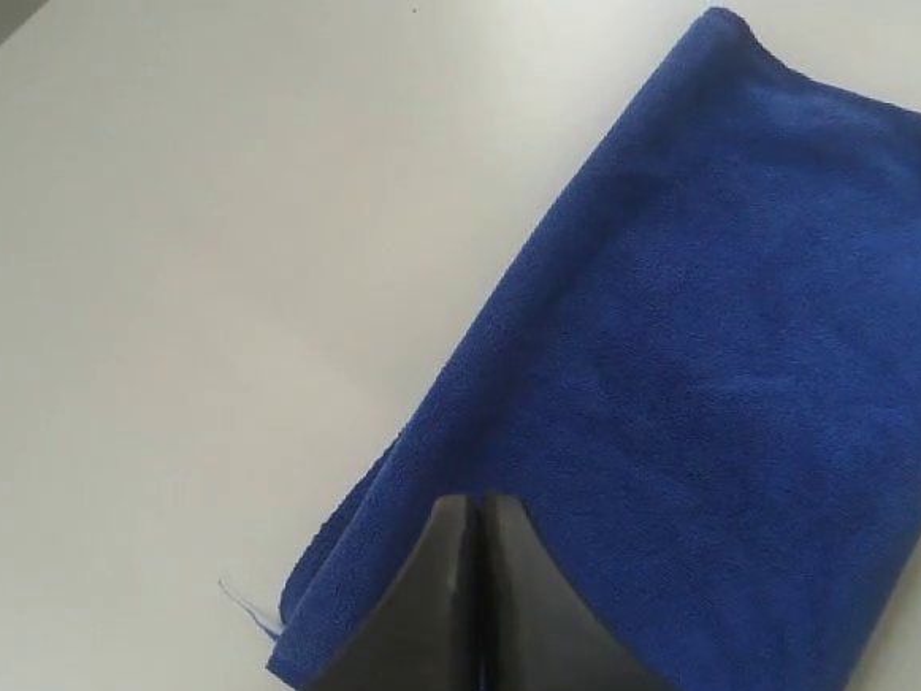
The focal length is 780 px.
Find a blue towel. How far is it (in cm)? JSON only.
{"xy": [715, 373], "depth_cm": 28.8}
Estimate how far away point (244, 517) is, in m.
0.304
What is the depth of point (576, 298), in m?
0.305
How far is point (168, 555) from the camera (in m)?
0.303
